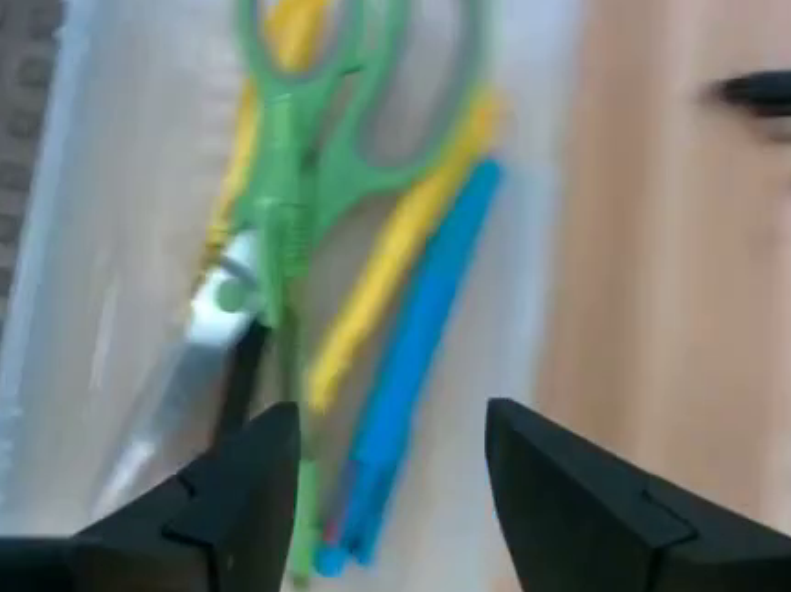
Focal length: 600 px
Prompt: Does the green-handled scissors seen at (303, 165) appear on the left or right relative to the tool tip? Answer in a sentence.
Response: The green-handled scissors seen at (303, 165) is positioned to the gripper's left.

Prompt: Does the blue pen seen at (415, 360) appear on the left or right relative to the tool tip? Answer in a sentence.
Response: The blue pen seen at (415, 360) is positioned to the gripper's right.

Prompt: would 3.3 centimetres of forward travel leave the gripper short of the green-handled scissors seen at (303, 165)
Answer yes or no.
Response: yes

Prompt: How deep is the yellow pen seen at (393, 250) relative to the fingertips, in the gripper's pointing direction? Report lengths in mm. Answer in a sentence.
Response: Along the tool axis, the yellow pen seen at (393, 250) sits beyond the tool tip by 79 millimetres.

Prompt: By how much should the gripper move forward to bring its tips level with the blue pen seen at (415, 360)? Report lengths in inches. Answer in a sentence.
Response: The remaining forward travel before the fingers are even with the blue pen seen at (415, 360) is 2.7 inches.

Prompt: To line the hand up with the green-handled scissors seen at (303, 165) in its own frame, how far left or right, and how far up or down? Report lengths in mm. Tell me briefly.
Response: Move the gripper 21 millimetres left and 41 millimetres up.

